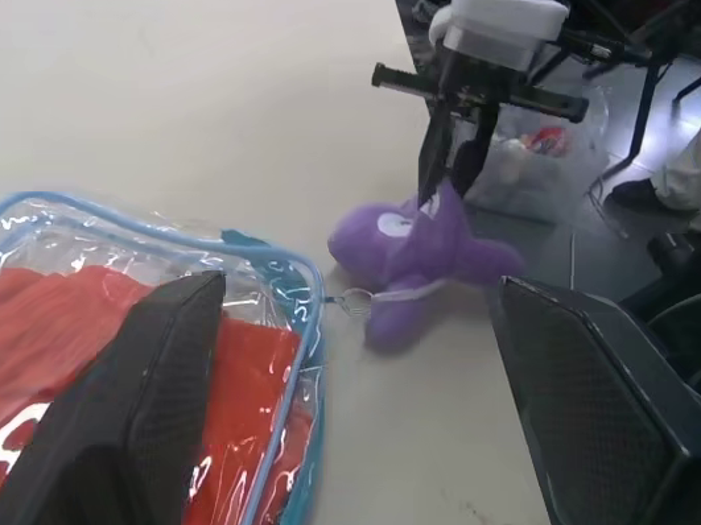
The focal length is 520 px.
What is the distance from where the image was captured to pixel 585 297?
8.2 centimetres

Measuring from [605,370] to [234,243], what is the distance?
25.8cm

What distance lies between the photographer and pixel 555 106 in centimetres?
28.9

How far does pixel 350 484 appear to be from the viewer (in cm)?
23.1

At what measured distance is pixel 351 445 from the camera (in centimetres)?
24.2

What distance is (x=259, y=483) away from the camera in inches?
8.42

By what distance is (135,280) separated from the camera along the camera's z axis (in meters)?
0.284

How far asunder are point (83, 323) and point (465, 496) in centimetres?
19.8

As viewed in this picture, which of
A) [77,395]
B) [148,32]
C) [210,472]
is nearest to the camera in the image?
[77,395]

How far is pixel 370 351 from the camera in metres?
0.276

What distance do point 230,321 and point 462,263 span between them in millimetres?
129

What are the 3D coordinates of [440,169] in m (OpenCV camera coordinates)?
(0.049, -0.051, 0.285)

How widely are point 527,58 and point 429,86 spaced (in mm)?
55

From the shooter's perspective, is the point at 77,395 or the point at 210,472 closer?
the point at 77,395

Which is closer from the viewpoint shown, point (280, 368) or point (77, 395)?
point (77, 395)

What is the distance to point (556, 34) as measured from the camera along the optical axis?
256mm

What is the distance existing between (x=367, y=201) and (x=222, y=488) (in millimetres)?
206

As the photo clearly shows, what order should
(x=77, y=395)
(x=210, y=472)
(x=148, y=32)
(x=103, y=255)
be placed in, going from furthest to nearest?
(x=148, y=32) → (x=103, y=255) → (x=210, y=472) → (x=77, y=395)

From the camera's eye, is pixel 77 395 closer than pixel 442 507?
Yes

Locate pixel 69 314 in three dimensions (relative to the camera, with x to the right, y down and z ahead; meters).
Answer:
(-0.141, 0.026, 0.251)

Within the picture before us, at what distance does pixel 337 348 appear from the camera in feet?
0.899

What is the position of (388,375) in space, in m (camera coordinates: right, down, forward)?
(0.019, 0.058, 0.269)

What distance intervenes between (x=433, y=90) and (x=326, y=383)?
17.3 centimetres
